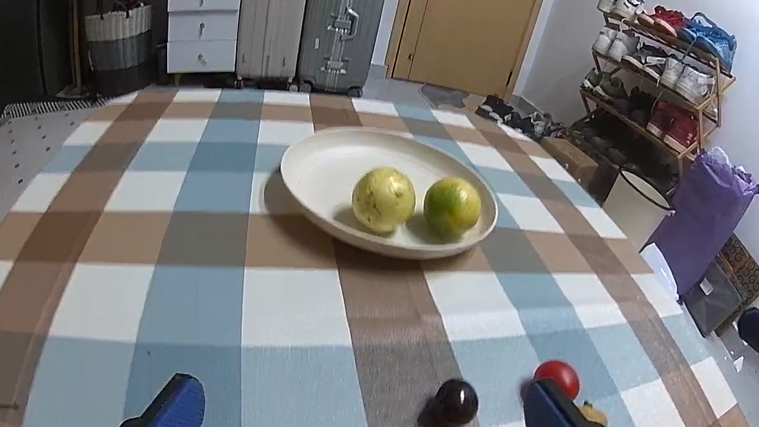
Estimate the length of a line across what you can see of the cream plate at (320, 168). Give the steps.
Physical span ≈ 22.2 cm
Edges: (281, 163), (494, 224)
Apparent span = sqrt((494 - 281)^2 + (224 - 163)^2) = 222 px
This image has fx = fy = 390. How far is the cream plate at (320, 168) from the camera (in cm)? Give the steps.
Distance from the camera = focal length * physical span / apparent span = 390 * 22.2 / 222 = 39.0 cm
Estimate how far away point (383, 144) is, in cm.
46.5
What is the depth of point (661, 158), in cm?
140.2
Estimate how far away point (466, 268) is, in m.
0.346
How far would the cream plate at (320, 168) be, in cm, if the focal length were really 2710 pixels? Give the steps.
Distance from the camera = focal length * physical span / apparent span = 2710 * 22.2 / 222 = 271.0 cm
